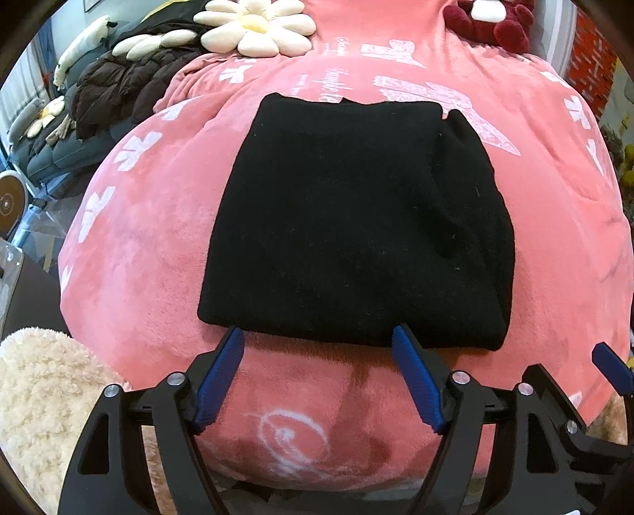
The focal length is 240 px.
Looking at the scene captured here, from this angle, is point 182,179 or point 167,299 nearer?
point 167,299

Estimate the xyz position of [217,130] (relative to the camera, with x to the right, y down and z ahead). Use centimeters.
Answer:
(-14.5, -19.8, 29.6)

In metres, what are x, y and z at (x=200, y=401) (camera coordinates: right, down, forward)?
(-0.037, 0.043, 0.063)

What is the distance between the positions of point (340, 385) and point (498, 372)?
0.396 ft

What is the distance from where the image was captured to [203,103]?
15.22 inches

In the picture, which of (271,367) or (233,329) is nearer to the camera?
(233,329)

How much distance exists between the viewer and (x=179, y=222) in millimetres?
208

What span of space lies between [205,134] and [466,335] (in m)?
0.394

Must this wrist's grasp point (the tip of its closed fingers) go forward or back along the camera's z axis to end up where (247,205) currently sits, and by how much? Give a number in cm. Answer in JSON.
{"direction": "forward", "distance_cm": 2.9}

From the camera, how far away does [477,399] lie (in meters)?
0.057

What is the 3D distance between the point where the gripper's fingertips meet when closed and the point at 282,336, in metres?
0.035

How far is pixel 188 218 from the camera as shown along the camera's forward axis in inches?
8.19

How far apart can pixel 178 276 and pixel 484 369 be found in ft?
0.810

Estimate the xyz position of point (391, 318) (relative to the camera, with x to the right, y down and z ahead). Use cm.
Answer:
(4.1, 2.9, 12.9)

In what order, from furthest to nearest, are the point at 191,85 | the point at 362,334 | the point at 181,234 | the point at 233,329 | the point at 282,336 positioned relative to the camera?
the point at 191,85, the point at 181,234, the point at 282,336, the point at 362,334, the point at 233,329

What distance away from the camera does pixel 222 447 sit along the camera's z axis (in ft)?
0.403

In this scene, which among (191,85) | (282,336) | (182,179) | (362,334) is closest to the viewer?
(362,334)

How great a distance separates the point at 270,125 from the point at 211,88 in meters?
0.583

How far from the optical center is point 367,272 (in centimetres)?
13.7

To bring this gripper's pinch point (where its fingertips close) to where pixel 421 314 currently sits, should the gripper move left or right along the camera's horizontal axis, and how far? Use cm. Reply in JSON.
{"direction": "right", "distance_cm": 5.8}

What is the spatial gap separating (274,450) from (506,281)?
194 mm

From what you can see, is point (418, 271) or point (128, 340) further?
point (128, 340)

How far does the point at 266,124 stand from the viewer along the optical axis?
0.190 metres

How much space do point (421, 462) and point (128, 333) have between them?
0.247 metres

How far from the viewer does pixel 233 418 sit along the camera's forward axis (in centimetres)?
13.2

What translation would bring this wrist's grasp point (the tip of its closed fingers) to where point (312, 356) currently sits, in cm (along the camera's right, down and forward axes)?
(-0.3, 2.3, 1.8)

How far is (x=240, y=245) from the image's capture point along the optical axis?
0.150m
